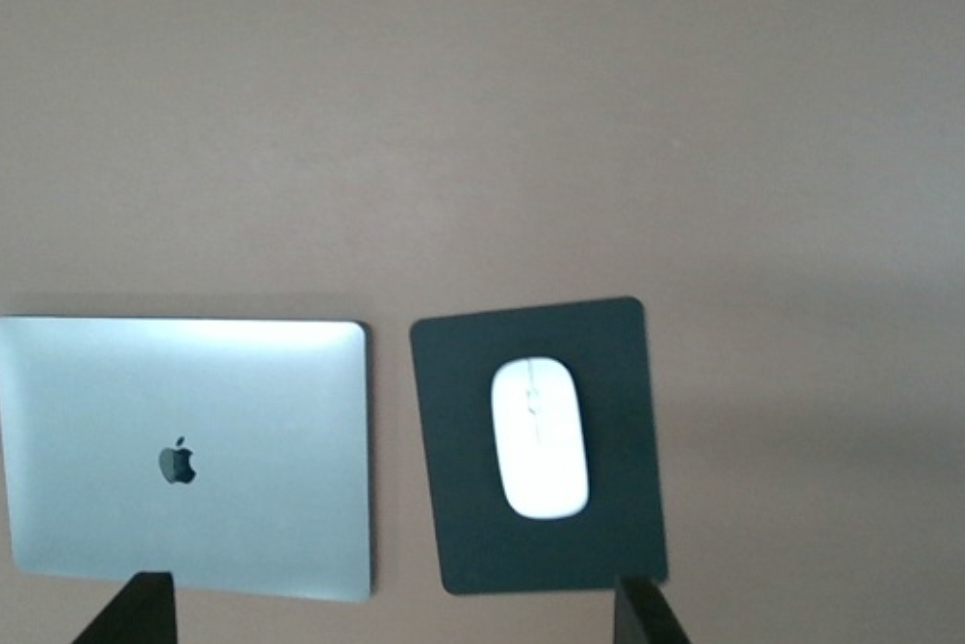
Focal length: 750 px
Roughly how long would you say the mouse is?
Approximately 4.5 inches.
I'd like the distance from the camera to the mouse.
Close to 20.1 inches.
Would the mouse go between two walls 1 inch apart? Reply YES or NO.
NO.
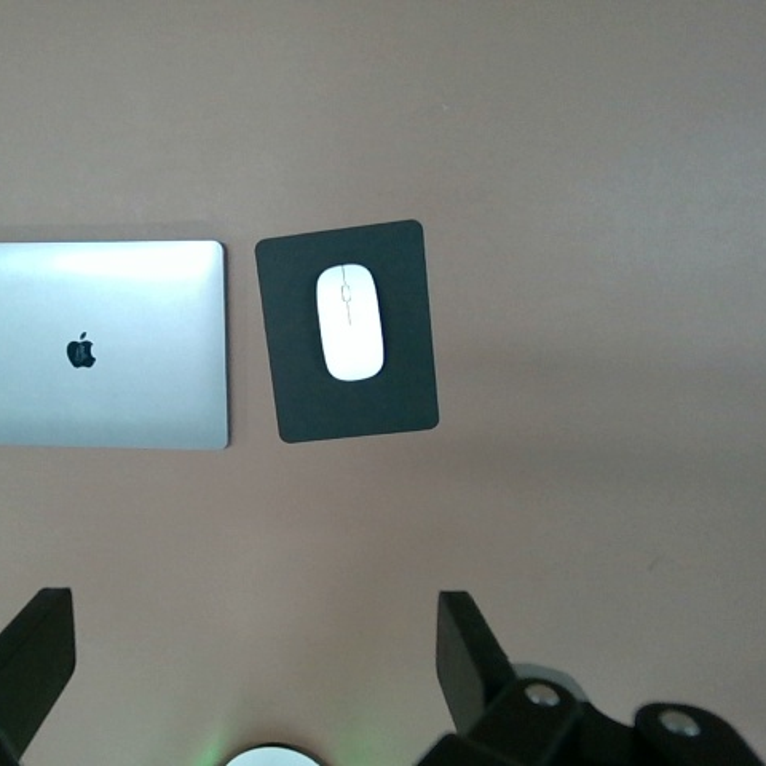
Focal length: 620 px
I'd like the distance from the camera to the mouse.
Close to 23.5 inches.
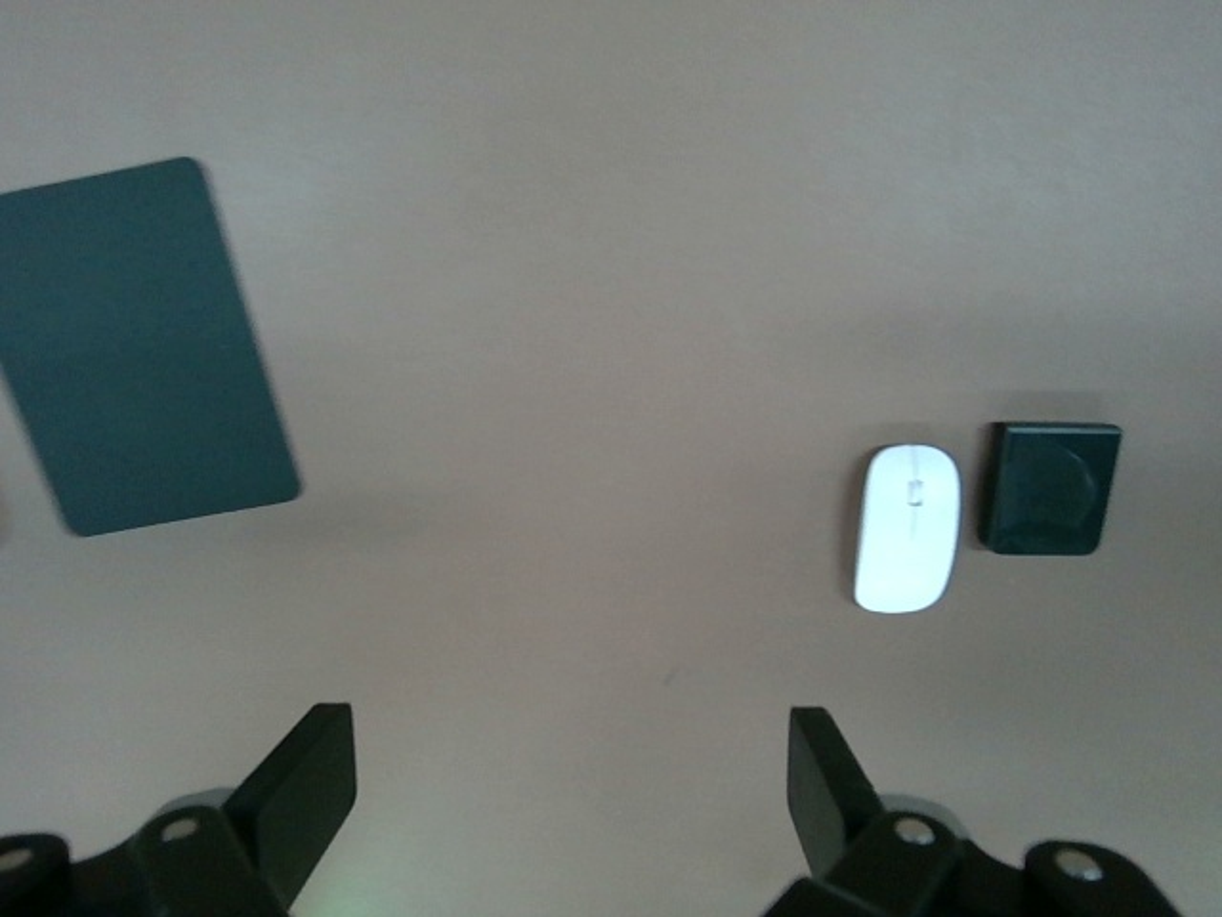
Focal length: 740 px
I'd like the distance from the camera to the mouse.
Close to 17.8 inches.
